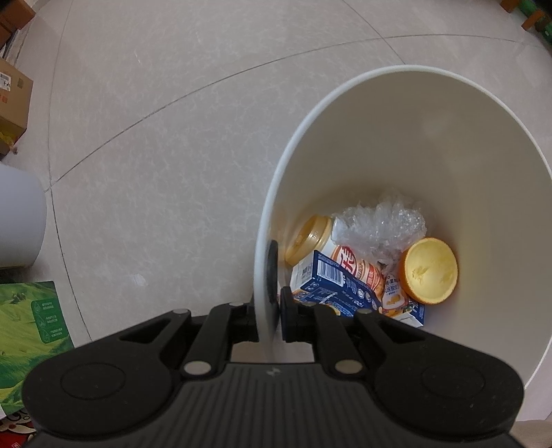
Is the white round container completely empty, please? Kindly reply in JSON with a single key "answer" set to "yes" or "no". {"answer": "no"}
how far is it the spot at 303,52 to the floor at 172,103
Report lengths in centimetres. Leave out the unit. 26.3
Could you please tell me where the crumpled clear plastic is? Inside the white round container.
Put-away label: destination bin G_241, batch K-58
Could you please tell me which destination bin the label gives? The destination bin on the label is G_241.
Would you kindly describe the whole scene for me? A large white round container stands on a pale tiled floor, holding items with orange lids, a dark blue box and some crumpled clear plastic. A black gripper reaches in from the bottom edge. Along the left side there are a cardboard box, part of a whitish rounded object and something with bright green printing.
